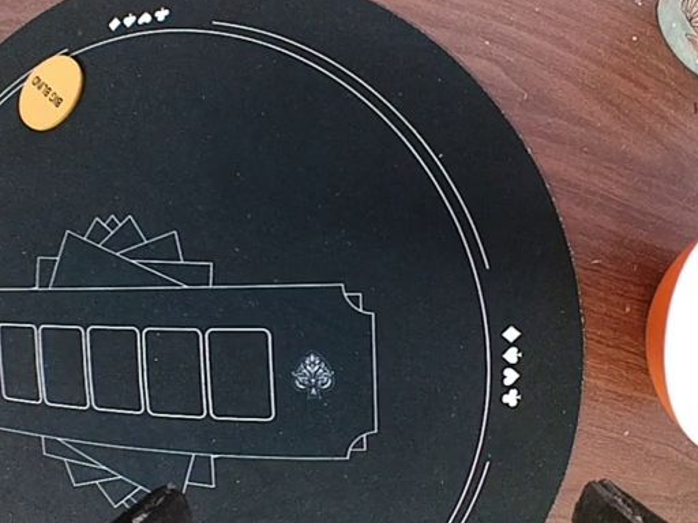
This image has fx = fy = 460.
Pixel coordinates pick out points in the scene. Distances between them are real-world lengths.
The Euclidean distance from the spot at (146,226) to the spot at (64,51) measures 13.7cm.
The Euclidean distance from the spot at (180,196) to the spot at (671,11) measures 31.2cm.
The Euclidean distance from the spot at (56,175) to the spot at (135,387) measures 12.8cm.
Measured from the camera, the spot at (671,11) is 21.1cm away.
The spot at (56,175) is at a depth of 22.8cm.
